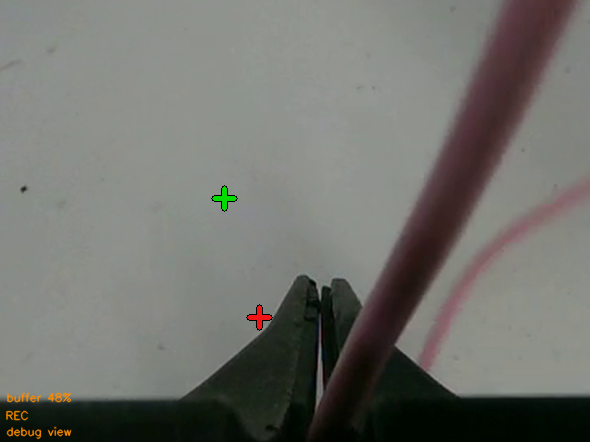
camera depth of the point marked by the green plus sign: 0.28 m.
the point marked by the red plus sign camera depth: 0.25 m.
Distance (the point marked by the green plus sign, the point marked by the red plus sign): 0.06 m.
